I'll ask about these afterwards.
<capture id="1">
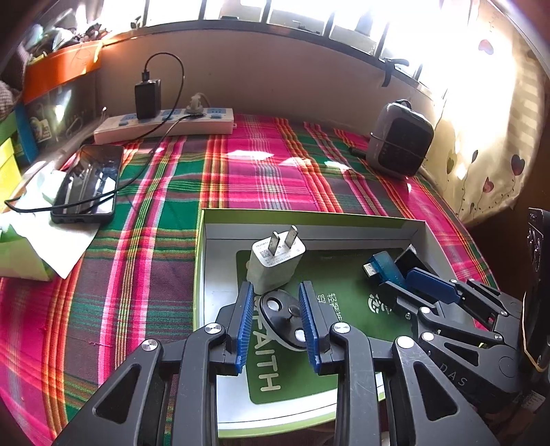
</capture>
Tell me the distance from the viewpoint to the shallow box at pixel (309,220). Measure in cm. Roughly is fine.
roughly 17 cm
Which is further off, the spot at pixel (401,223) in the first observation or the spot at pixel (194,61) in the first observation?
the spot at pixel (194,61) in the first observation
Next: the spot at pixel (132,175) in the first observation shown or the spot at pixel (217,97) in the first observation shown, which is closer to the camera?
the spot at pixel (132,175) in the first observation shown
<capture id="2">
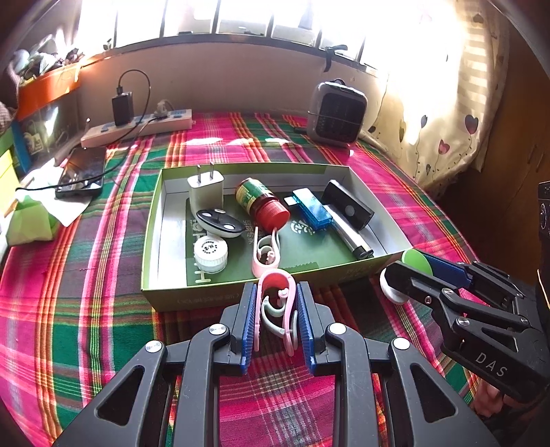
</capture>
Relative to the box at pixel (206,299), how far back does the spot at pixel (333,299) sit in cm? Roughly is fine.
roughly 4 cm
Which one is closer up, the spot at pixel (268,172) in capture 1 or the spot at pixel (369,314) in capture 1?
the spot at pixel (369,314) in capture 1
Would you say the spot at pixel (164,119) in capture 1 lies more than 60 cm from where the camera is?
nope
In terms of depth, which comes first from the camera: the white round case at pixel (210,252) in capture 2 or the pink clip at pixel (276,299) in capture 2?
the pink clip
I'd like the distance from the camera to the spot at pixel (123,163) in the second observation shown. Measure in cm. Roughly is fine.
roughly 26 cm
